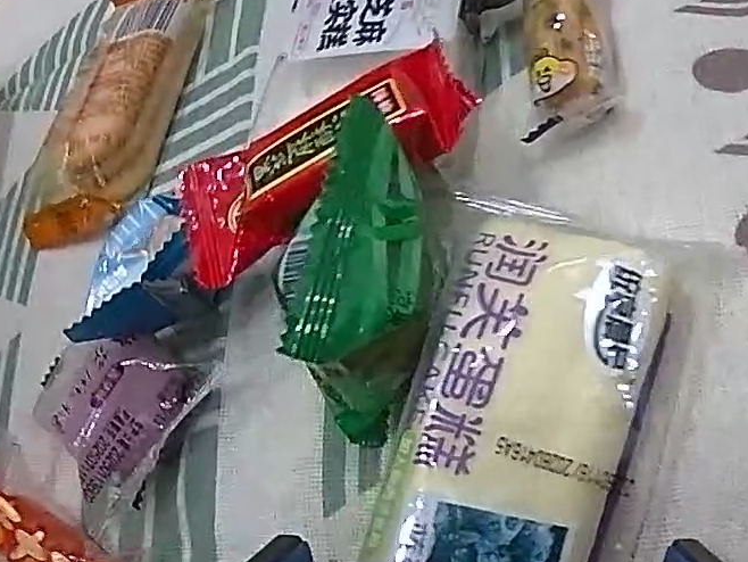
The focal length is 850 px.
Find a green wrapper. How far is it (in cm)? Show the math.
Position in the image: (360, 271)
Opposite edges: (289, 248), (433, 294)
Size in pixels = sqrt((433 - 289)**2 + (294 - 248)**2) = 151 px
Physical size ~ 2.9 cm
Depth = focal length * physical size / size in pixels = 850 * 2.9 / 151 = 16.3 cm
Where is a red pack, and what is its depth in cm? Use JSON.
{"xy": [241, 204], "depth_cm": 17.6}
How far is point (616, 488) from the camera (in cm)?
15.9
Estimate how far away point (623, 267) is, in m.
0.156
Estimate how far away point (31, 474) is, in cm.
21.8
